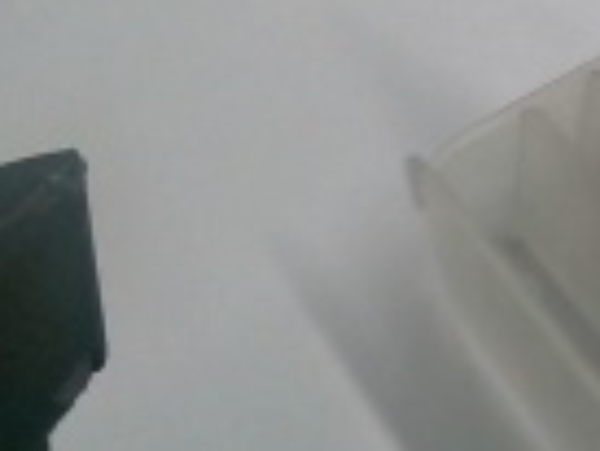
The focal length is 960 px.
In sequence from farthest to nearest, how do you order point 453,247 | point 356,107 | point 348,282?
point 356,107 > point 348,282 > point 453,247

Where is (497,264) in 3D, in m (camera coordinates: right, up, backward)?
(0.051, -0.010, -0.243)

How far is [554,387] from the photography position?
256 mm

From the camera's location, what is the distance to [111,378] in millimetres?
294

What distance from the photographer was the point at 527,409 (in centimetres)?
26.7

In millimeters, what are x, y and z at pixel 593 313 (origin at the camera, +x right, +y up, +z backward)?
(84, -25, -265)

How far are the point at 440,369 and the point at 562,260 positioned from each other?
1.87 inches

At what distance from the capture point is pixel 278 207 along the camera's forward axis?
315 millimetres

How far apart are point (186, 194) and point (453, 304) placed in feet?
0.315

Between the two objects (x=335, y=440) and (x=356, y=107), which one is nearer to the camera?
(x=335, y=440)

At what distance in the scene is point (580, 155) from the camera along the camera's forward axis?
24.6cm

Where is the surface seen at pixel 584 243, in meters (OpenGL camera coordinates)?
(0.077, -0.005, -0.251)

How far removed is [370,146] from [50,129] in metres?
0.110

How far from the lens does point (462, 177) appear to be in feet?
0.841

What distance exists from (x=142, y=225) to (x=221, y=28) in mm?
84

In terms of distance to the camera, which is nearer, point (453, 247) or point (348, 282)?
point (453, 247)

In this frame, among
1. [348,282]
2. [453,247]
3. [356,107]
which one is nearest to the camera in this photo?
[453,247]

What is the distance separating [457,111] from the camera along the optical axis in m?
0.324

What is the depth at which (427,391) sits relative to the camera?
27.6cm

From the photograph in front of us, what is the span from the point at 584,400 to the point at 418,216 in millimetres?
88

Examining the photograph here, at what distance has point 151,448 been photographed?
282 mm

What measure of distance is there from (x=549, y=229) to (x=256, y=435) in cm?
10.1
